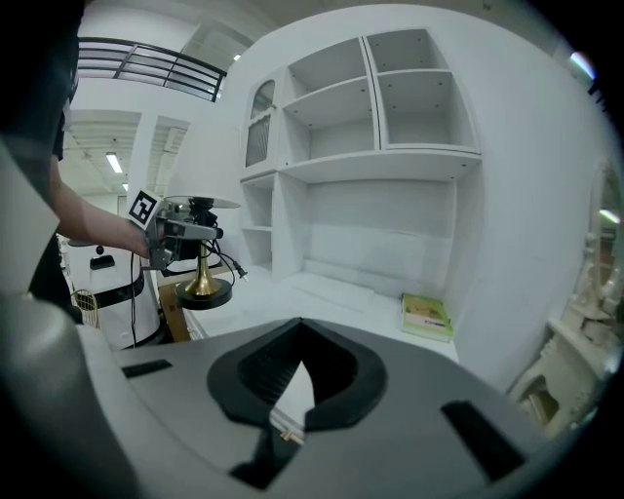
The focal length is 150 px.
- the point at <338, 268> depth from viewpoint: 28 in
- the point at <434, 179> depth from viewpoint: 17 in
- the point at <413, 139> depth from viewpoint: 18 in
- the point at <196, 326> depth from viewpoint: 15 in
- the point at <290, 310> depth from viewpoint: 18 in
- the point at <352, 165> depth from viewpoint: 18 in
